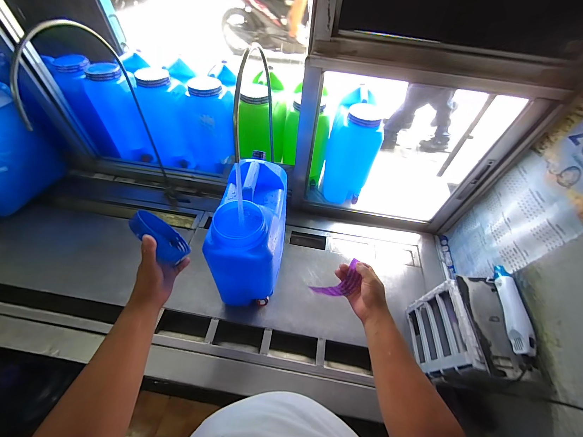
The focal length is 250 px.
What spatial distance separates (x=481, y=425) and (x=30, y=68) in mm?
1651

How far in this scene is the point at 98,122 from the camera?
1009 millimetres

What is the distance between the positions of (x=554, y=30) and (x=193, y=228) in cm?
122.1

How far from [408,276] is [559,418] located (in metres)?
0.480

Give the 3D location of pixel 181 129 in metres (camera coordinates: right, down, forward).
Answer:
(-0.448, -0.362, 1.023)

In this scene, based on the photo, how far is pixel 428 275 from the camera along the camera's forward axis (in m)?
0.929

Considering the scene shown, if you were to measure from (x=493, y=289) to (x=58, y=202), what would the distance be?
1546 mm

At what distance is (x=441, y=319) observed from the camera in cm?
67.2

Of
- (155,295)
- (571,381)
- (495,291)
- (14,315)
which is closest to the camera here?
(155,295)

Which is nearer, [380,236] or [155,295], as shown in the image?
[155,295]

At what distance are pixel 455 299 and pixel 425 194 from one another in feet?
2.600

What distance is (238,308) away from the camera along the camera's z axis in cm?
82.9

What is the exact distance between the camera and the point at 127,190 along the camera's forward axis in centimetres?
110.7

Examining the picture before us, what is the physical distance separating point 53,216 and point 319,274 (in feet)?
3.439

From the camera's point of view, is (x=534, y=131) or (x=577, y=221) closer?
(x=577, y=221)

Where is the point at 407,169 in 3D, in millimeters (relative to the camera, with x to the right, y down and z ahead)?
(684, -290, 1476)

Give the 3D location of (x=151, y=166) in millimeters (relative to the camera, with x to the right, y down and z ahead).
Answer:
(-645, -241, 1155)

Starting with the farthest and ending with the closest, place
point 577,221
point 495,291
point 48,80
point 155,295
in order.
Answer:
point 48,80, point 495,291, point 577,221, point 155,295

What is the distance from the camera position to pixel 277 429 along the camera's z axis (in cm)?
33.2

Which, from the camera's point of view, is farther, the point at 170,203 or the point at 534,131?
the point at 170,203

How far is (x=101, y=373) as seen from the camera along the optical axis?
34.0 centimetres

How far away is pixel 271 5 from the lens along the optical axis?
2.247m

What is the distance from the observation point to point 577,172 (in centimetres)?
57.1
